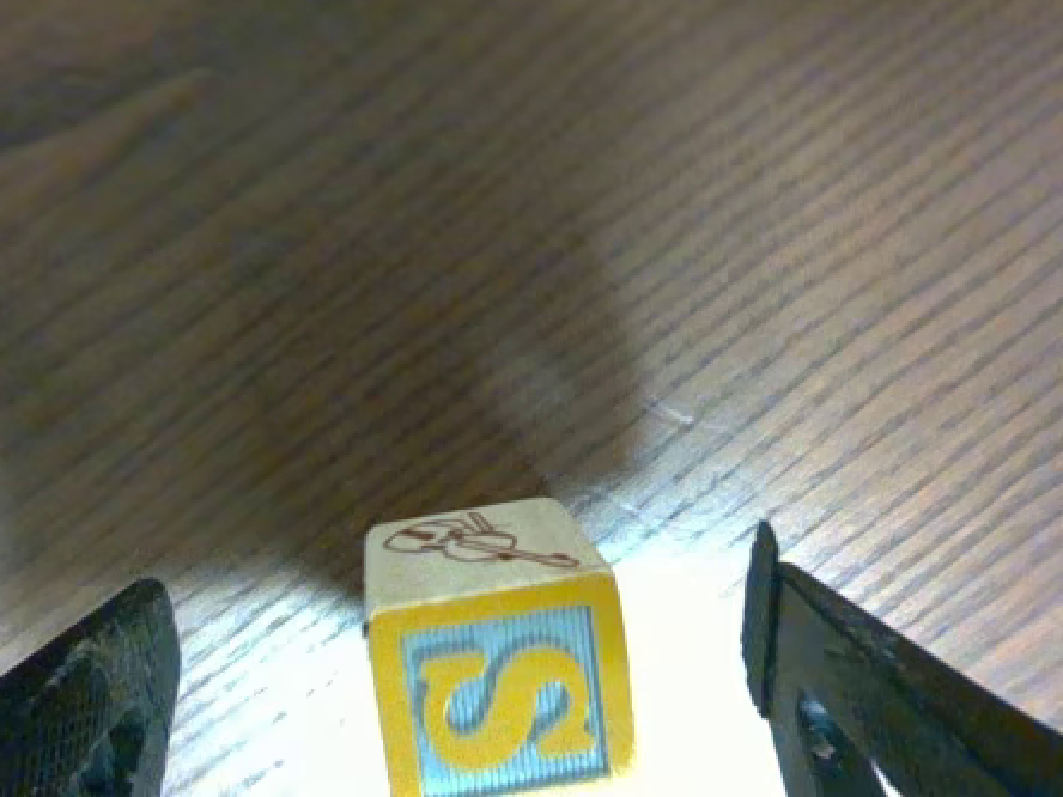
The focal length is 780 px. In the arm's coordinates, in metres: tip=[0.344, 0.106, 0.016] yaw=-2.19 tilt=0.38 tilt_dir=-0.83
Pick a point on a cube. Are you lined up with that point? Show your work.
Cube: pixel (499, 656)
Going straight down, the gripper lands at: (450, 647)
Offset right in the picture ≈ 0.004 m
Offset up in the picture ≈ 0.003 m
Picture right, in the arm's axes = (cos(yaw), sin(yaw)) = (cos(-2.19), sin(-2.19)) = (-0.580, -0.814)
Picture up, in the arm's axes = (-sin(yaw), cos(yaw)) = (0.814, -0.580)
Move = offset right × picture right + offset up × picture up = 0.004 × (-0.580, -0.814) + 0.003 × (0.814, -0.580) = (0.000, -0.005) m
Goal = tip + move = (0.344, 0.106) + (0.000, -0.005) = (0.344, 0.101) m
Length of the move = √(0.000² + (-0.005)²) = 0.005 m
Lined up (within 0.02 m)? 0.005 < 0.02, so yes
